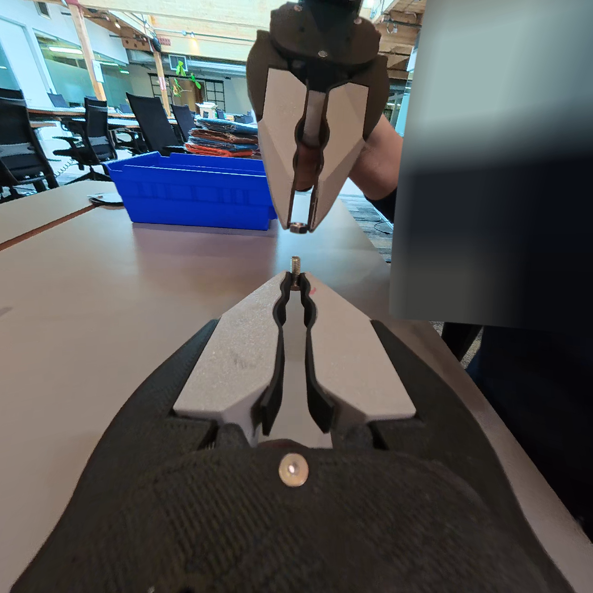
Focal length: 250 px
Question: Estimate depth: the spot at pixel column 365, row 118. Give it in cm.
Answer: 15

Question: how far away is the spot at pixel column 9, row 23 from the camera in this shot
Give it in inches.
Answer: 187

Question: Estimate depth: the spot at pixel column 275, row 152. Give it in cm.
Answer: 14

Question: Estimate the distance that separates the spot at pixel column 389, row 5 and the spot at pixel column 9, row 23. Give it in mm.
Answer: 7127

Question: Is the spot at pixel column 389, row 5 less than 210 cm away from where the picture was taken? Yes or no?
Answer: no

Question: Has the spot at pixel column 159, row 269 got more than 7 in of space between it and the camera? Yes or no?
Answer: yes

